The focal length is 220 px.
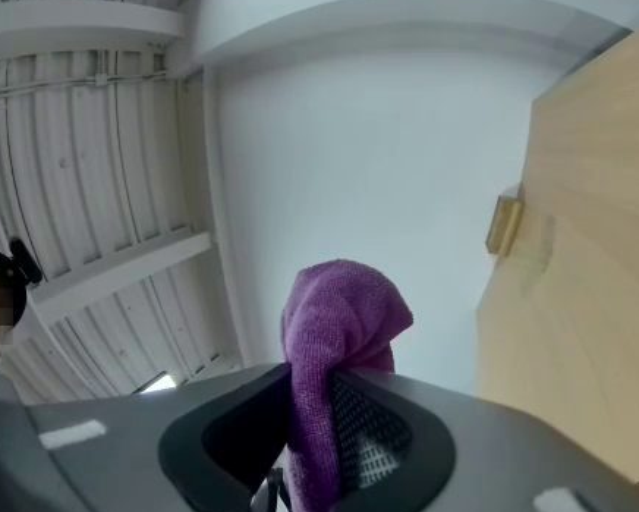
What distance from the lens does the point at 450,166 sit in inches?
31.03

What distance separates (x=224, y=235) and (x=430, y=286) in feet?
4.65

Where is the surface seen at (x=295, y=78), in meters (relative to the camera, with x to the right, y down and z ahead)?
(-0.120, -0.895, 0.937)

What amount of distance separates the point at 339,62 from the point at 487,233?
3.277 feet

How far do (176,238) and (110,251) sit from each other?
48.6 cm

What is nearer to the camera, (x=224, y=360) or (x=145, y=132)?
(x=145, y=132)

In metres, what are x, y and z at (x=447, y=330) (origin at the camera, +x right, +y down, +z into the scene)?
(0.684, 0.400, 1.061)

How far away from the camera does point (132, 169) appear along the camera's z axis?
46.15 inches

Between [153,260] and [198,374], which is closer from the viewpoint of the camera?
[153,260]

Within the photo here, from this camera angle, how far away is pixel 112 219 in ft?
3.77

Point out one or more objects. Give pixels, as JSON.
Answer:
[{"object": "cloth", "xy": [342, 320]}]

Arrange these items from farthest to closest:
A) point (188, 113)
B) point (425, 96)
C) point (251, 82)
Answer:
point (188, 113) > point (251, 82) > point (425, 96)

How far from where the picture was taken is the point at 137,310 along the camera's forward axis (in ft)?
4.70

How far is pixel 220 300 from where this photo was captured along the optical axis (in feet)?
6.27

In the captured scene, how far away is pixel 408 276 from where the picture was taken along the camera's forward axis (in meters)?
1.07

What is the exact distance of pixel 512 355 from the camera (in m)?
0.48

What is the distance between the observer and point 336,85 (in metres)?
0.87

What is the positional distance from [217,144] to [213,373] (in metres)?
2.27
